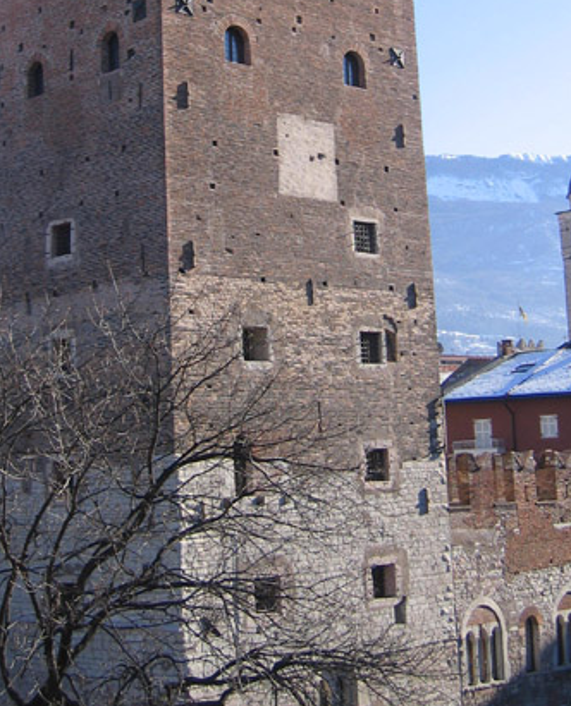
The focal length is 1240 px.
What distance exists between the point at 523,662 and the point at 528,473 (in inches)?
165

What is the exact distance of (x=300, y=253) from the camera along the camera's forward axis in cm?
2473

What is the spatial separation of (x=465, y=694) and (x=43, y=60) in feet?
52.4

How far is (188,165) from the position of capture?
75.7ft

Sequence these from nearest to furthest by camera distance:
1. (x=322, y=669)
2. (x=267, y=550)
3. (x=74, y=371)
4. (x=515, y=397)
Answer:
(x=322, y=669)
(x=74, y=371)
(x=267, y=550)
(x=515, y=397)

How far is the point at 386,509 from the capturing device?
83.3 ft

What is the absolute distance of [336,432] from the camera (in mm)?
24652

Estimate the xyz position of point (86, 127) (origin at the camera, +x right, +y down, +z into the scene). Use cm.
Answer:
(-397, -450, 2444)

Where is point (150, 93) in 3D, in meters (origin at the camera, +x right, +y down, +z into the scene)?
(-2.55, -4.91, 23.14)

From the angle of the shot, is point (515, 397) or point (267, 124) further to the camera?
point (515, 397)

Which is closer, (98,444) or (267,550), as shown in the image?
(98,444)

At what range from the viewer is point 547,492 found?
100 feet

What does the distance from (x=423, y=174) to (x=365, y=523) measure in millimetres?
7962

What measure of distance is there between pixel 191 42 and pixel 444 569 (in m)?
12.0

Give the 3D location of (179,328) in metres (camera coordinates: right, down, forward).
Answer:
(-1.92, -0.44, 22.52)

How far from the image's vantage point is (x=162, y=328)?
21342 millimetres

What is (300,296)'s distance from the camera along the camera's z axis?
24.6 metres

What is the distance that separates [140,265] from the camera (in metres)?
23.0

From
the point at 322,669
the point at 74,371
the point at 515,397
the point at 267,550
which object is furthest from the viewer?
the point at 515,397

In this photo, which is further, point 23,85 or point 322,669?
point 23,85

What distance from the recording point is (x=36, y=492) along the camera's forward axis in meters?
24.4

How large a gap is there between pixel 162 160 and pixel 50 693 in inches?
482

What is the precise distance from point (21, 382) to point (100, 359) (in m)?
4.61
